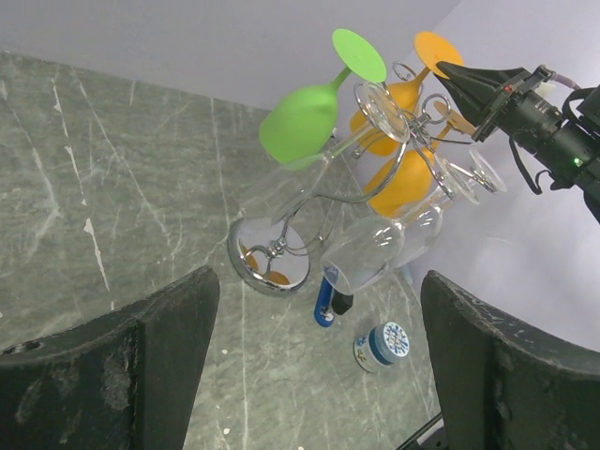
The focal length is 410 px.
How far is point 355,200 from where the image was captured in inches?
20.79

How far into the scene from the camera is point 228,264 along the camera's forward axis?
61.2 centimetres

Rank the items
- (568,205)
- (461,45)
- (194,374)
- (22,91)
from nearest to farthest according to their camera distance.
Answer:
(194,374) → (22,91) → (568,205) → (461,45)

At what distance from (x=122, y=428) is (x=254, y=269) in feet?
1.73

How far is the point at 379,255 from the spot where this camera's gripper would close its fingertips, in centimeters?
31.3

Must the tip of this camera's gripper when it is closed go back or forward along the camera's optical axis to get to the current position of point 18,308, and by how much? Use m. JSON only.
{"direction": "forward", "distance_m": 0.277}

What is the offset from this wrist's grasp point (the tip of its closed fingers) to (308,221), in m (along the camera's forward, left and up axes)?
(0.633, -0.012, 0.025)

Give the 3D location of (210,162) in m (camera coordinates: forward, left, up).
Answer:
(0.709, 0.151, 0.107)

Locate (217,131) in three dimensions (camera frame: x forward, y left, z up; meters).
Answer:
(0.764, 0.149, 0.172)

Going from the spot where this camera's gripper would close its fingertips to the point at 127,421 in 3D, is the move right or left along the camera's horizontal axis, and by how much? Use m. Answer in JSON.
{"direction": "left", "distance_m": 0.043}

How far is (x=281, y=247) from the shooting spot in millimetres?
652

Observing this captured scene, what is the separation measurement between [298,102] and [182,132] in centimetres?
29.9

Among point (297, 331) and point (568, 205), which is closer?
point (297, 331)

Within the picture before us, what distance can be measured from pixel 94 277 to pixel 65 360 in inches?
18.21

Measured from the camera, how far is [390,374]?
2.256ft

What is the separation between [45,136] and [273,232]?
33.4 centimetres

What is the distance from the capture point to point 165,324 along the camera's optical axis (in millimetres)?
105

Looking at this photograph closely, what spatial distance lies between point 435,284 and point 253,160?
2.243 ft

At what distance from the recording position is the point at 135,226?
0.56 meters

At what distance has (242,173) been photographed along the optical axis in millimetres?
742

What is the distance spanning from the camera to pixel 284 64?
81.0cm

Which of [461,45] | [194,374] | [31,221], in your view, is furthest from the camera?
[461,45]

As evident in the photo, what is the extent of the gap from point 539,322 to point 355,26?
678 mm

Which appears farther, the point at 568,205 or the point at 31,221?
the point at 568,205

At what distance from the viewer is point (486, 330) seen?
0.280 feet

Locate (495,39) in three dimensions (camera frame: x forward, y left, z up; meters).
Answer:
(0.776, -0.392, 0.372)
